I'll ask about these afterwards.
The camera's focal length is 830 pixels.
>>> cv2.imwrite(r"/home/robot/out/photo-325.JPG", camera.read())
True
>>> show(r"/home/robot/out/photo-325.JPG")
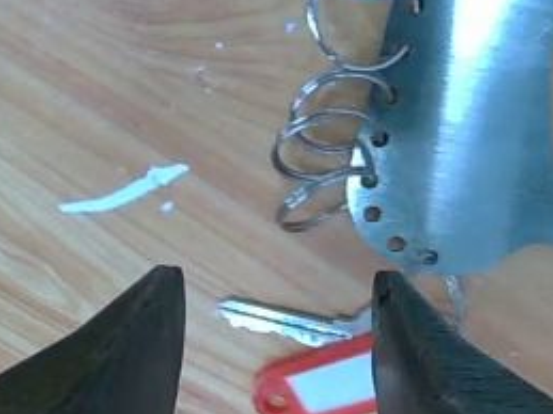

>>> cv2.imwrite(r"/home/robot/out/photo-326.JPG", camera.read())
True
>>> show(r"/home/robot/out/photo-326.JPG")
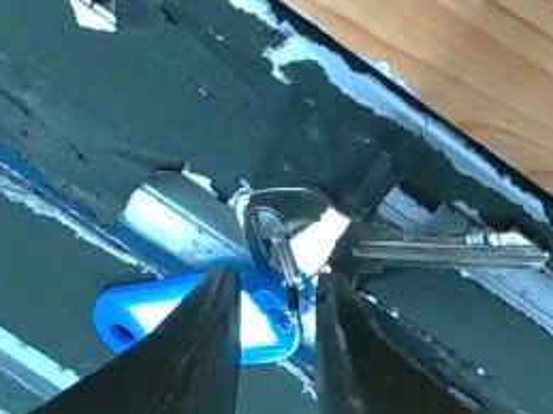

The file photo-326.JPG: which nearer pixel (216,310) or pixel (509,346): Pixel (216,310)
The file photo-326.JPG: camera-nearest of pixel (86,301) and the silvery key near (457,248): The silvery key near (457,248)
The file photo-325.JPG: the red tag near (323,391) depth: 21 cm
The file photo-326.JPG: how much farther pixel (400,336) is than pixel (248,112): 2 cm
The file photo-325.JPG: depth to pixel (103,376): 10 cm
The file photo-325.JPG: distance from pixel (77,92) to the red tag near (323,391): 10 cm
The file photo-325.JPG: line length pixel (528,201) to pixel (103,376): 12 cm
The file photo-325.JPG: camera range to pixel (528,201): 18 cm
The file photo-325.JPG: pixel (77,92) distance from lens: 19 cm
